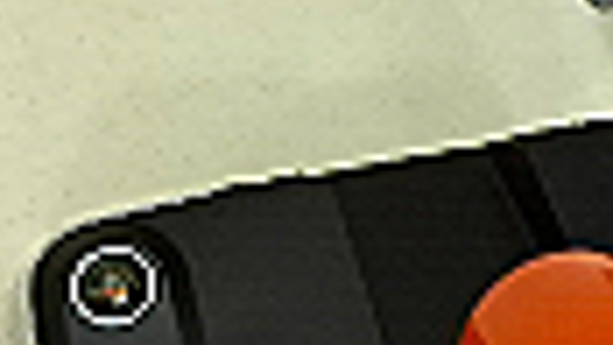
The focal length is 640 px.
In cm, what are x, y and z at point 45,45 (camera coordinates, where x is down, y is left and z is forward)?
(-15.4, 31.3, 82.3)

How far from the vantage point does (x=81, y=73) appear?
2.692 ft

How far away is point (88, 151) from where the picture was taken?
795 millimetres

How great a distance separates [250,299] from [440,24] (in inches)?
20.40

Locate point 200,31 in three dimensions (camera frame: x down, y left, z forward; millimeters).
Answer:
(-185, 136, 868)

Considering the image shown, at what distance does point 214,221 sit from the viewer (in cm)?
49.5

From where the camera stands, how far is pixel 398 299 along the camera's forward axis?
52.6 cm

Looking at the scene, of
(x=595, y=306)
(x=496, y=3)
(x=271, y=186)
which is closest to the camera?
(x=595, y=306)

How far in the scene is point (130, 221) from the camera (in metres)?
0.481

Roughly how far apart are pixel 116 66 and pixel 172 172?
0.504ft

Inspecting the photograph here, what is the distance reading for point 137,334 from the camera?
45.4cm

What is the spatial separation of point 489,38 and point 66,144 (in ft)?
1.682

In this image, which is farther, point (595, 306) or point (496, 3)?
point (496, 3)

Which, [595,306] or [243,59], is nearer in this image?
[595,306]

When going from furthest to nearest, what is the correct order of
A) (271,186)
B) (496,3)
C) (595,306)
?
(496,3) → (271,186) → (595,306)

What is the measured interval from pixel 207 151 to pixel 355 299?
0.306 m

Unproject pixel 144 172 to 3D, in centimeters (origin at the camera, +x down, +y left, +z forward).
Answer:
(0.1, 19.2, 79.9)

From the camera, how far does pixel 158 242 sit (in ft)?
1.574

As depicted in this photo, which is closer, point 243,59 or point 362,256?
point 362,256

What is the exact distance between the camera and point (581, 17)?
78.0 centimetres

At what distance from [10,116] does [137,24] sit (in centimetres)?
18.8

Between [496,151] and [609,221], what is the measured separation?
12.4 centimetres

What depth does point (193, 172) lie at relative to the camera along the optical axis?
785mm
